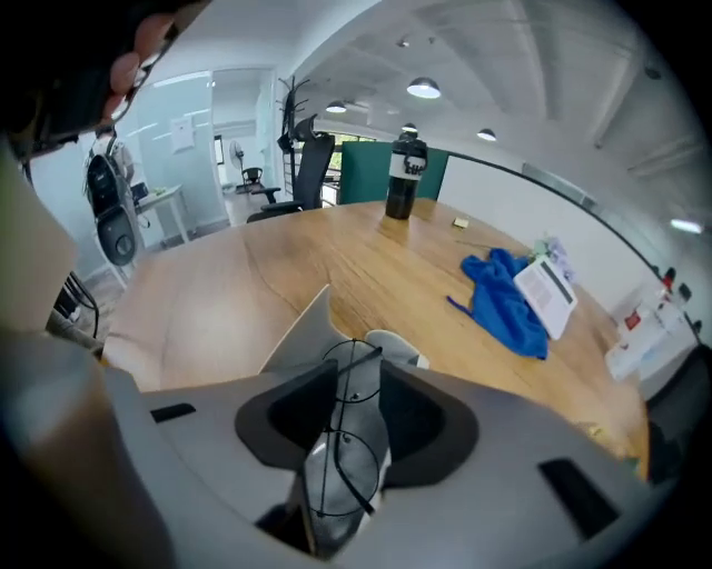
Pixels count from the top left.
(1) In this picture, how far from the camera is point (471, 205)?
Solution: I'd say 56.0 cm.
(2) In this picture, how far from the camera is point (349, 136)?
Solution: I'd say 433.6 cm.
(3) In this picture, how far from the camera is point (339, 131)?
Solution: I'd say 407.5 cm.
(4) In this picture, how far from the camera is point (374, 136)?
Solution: I'd say 447.6 cm.
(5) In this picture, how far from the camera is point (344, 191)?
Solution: I'd say 105.2 cm.
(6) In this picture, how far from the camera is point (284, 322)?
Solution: I'd say 16.6 cm.
